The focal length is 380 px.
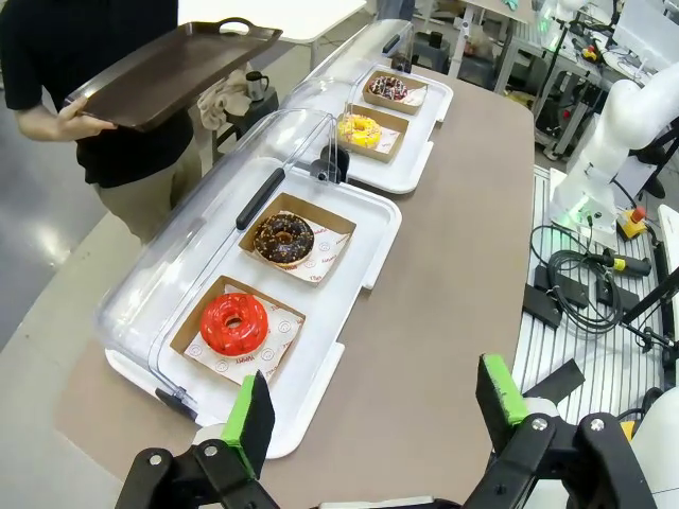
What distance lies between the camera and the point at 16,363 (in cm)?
123.2

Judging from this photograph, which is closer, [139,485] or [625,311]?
[139,485]

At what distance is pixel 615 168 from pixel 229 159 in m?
0.884

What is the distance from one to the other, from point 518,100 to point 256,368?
268.7 centimetres

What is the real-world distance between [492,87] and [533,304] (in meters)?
2.147

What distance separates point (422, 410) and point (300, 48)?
3073mm

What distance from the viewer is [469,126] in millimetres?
861

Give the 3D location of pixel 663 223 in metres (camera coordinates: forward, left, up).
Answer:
(0.877, -1.008, 0.112)

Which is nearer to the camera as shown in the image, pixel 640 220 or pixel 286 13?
pixel 640 220

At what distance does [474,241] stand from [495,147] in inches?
12.21

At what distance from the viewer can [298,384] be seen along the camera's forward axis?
0.482 metres

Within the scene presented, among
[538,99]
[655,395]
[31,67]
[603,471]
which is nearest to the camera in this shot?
[603,471]

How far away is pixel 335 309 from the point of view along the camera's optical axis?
0.550 meters

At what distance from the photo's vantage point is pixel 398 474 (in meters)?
0.434

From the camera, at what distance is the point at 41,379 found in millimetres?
1226

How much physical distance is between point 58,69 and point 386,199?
66.1 cm

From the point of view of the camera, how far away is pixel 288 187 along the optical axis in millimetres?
674

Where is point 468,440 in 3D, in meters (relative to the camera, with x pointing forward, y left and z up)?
(0.464, -0.178, -0.247)

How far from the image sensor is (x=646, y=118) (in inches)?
23.67

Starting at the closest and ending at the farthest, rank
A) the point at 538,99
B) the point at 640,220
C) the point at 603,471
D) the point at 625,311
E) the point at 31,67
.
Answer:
the point at 603,471 → the point at 31,67 → the point at 625,311 → the point at 640,220 → the point at 538,99

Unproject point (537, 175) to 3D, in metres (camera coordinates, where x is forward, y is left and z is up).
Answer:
(1.013, -0.590, 0.248)

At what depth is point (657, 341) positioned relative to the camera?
2.353ft
